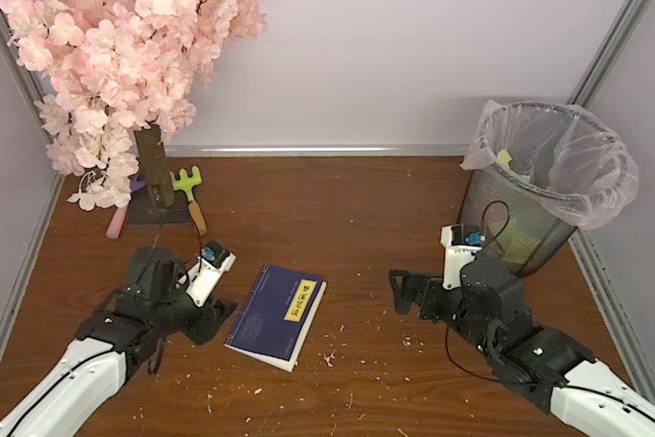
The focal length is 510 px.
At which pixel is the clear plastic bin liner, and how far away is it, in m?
(573, 164), 0.936 m
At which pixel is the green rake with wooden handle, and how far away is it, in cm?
(185, 181), 116.0 cm
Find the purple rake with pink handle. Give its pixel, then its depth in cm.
(115, 228), 107.5 cm
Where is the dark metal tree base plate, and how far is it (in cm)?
(147, 206), 113.1 cm
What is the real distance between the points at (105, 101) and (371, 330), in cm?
61.5
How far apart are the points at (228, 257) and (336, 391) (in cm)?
31.6
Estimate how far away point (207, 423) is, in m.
0.85
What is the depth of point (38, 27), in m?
0.65
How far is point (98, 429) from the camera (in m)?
0.84
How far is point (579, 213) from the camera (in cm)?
80.3
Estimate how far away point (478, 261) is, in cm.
63.7
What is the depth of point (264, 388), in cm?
87.9
